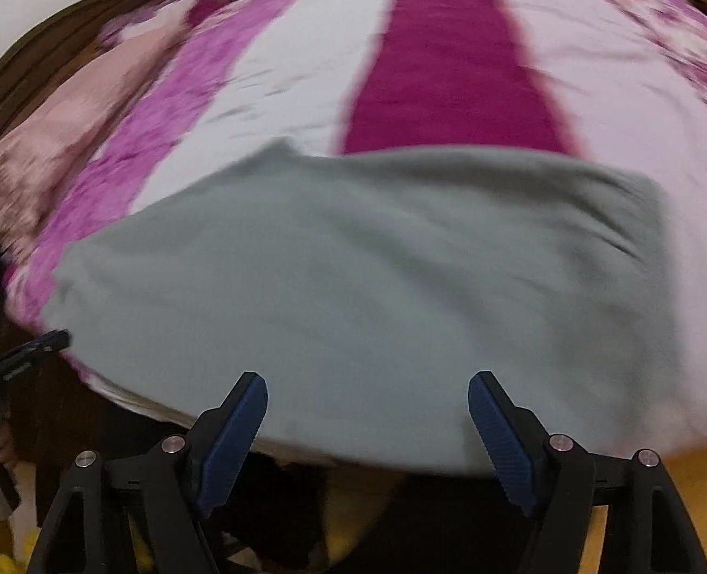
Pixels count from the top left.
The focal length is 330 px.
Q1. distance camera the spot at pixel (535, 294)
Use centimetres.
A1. 15.5 centimetres.

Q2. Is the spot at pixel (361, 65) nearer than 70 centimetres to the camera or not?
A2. Yes.

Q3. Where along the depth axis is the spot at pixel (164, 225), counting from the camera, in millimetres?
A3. 282 millimetres.

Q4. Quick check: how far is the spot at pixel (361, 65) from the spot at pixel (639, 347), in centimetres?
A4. 36.6 centimetres.

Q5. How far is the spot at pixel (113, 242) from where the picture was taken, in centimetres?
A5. 30.5 centimetres.

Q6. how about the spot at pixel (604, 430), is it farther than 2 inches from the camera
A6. Yes.

